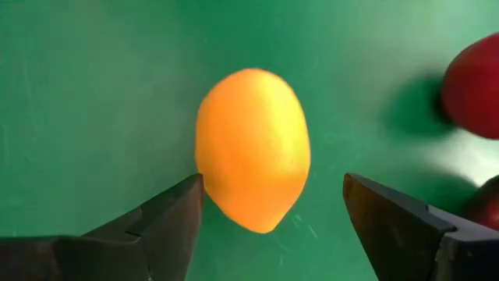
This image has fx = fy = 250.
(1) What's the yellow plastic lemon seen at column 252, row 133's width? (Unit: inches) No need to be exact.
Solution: 2
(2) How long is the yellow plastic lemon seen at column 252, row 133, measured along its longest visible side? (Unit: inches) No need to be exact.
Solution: 3
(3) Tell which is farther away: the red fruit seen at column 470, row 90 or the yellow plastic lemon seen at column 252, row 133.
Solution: red fruit
